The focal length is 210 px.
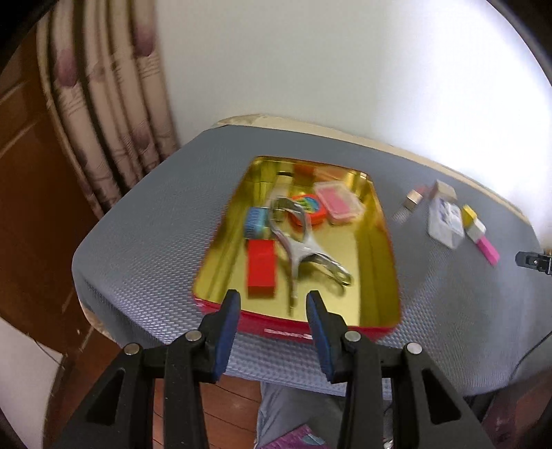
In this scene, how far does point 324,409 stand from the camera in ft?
0.574

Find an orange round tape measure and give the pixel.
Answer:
[311,207]

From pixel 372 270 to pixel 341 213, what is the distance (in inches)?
3.47

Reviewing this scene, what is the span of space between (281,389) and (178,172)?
41.2 centimetres

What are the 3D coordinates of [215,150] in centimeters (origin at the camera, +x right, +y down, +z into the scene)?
(-13.2, -19.8, 43.7)

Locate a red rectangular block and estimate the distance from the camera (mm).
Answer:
(261, 269), 220 mm

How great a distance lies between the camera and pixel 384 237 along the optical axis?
21.2cm

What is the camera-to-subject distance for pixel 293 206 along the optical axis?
0.827 feet

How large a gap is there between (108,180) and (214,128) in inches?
14.92

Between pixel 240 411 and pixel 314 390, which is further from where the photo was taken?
pixel 240 411

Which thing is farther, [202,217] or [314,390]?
[202,217]

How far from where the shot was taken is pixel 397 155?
0.457 m

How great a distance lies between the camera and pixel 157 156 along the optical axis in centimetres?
67.4

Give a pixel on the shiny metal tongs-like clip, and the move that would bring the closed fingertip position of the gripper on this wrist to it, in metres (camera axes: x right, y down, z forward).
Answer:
(300, 245), offset (0.028, -0.028, 0.093)

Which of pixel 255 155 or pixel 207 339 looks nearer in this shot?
pixel 207 339

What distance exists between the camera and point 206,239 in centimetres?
27.1

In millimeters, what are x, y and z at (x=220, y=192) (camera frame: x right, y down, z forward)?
(-88, -75, 335)

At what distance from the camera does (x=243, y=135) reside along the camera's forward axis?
492 mm

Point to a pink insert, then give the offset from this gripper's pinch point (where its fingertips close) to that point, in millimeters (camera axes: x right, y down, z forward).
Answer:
(340, 205), offset (93, -81, 154)

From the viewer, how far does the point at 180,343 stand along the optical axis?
6.8 cm

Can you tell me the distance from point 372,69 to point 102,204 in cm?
89.4

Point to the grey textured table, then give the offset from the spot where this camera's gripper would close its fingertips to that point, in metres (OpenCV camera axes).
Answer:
(148, 220), offset (-0.197, -0.063, 0.161)
